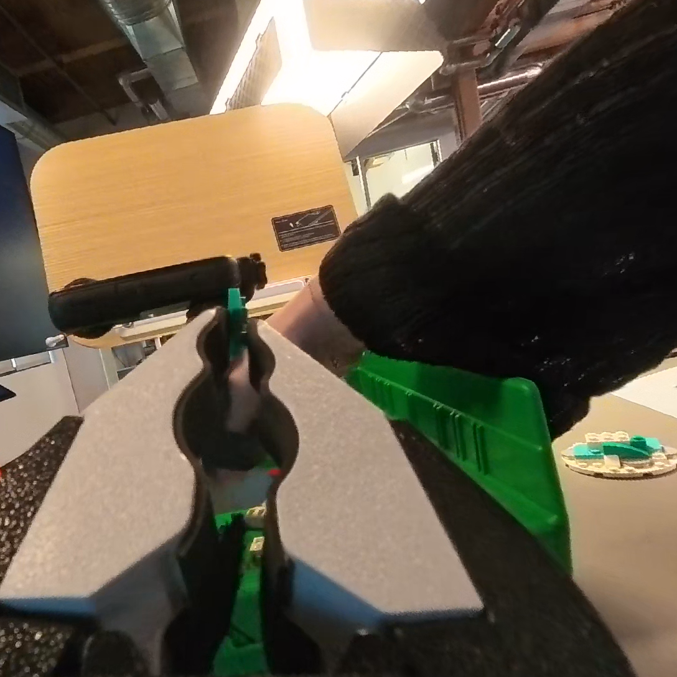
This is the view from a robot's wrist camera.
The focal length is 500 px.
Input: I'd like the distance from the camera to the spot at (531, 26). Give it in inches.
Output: 187.4 inches
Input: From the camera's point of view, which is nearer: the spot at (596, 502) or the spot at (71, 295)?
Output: the spot at (71, 295)
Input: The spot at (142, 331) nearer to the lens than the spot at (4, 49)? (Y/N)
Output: Y
